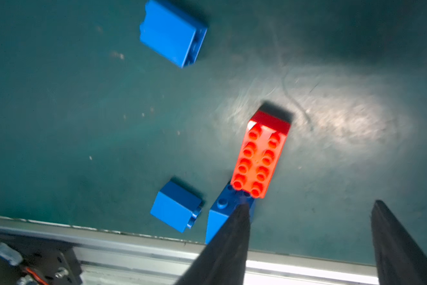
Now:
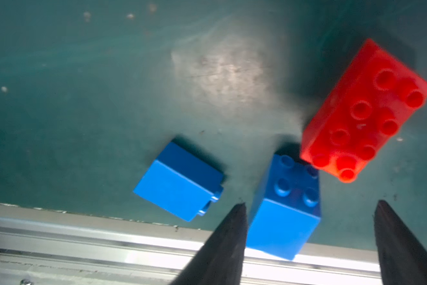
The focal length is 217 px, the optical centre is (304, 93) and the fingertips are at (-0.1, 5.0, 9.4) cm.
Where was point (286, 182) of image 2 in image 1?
[225, 200]
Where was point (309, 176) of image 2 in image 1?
[244, 197]
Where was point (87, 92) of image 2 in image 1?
[126, 155]
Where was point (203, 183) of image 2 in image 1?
[186, 205]
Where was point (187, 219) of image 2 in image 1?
[181, 230]
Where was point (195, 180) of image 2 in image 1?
[181, 203]
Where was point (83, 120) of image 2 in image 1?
[125, 171]
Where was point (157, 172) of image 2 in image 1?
[161, 199]
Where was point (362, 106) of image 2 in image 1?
[249, 150]
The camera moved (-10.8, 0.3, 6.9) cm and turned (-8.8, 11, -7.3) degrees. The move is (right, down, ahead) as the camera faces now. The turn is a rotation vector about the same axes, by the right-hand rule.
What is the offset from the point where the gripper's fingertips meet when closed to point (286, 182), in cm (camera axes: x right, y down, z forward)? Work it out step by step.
Same point in image 1: (225, 200)
Lens distortion: small
With the camera's turn undone = (225, 200) rotated by (8.8, -11, 7.3) degrees = (168, 156)
Parallax in x = 168 - 286 = -118 px
Pixels from centre = 168 - 304 = -136 px
Depth = (focal length * move right - pixels from centre * move ahead) / parallax = (217 * (-10.8) - (-136) * 6.9) / (-118) = (-2343.6 - (-938.4)) / (-118) = -1405.2 / (-118) = 11.9 cm
Right of the camera ≈ -1.0 cm
Down from the camera ≈ 4.6 cm
From the fingertips = (right, down, depth) - fingertips = (-1.0, 4.6, 11.9) - (-0.1, 5.0, 9.4) = (-0.9, -0.4, 2.5) cm
Between the fingers? no
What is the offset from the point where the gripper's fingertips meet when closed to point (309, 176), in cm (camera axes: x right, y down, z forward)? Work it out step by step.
Same point in image 1: (244, 197)
Lens distortion: small
With the camera's turn undone = (244, 197) rotated by (8.8, -11, 7.3) degrees = (190, 154)
Parallax in x = 190 - 309 = -119 px
Pixels from centre = 190 - 304 = -114 px
Depth = (focal length * move right - pixels from centre * move ahead) / parallax = (217 * (-10.8) - (-114) * 6.9) / (-119) = (-2343.6 - (-786.6)) / (-119) = -1557 / (-119) = 13.1 cm
Right of the camera ≈ 0.3 cm
Down from the camera ≈ 4.7 cm
From the fingertips = (right, down, depth) - fingertips = (0.3, 4.7, 13.1) - (-0.1, 5.0, 9.4) = (0.4, -0.3, 3.7) cm
Between the fingers? no
